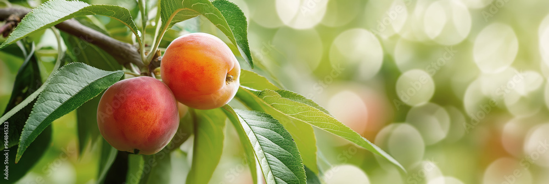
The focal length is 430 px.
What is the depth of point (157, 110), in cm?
33.8
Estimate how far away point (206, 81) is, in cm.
34.2
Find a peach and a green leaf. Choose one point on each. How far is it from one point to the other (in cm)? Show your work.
Peach: at (138, 115), depth ≈ 33.4 cm
Green leaf: at (312, 118), depth ≈ 33.3 cm
Offset in the image plane ≈ 13.6 cm
Depth offset = 33.4 − 33.3 = 0.1 cm
Straight-line distance = √(offset in the image plane² + depth offset²) = √(13.6² + 0.1²) = 13.6 cm
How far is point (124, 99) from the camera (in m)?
0.331
